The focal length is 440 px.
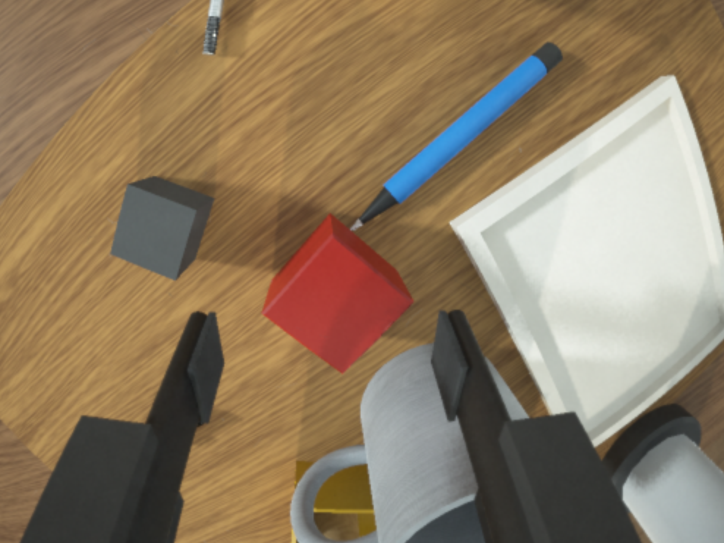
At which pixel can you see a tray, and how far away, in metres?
(608,261), 0.205 metres

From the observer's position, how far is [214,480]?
22.9 cm

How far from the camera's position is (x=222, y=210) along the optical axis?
7.17 inches

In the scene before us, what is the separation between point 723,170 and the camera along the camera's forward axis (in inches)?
7.89

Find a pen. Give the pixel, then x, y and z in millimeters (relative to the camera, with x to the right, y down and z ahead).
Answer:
[462, 131], at (42, -57, 171)

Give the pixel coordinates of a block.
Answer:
[160,226]

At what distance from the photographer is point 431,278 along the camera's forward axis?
0.659ft

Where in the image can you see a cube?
[336, 295]

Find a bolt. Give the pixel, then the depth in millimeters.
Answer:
(214, 13), 149 millimeters

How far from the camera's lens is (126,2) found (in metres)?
0.15

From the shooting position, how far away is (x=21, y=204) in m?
0.17

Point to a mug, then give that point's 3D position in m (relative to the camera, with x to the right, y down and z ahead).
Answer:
(411, 489), at (0.017, 0.073, 0.135)

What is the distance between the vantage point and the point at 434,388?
6.94 inches

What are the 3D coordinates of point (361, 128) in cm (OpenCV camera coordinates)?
(0.0, -6.0, 17.7)

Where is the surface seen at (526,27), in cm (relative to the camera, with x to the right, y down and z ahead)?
(7.7, -10.9, 16.9)

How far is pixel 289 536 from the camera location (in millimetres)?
249

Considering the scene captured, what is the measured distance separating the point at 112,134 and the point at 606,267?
0.25 m
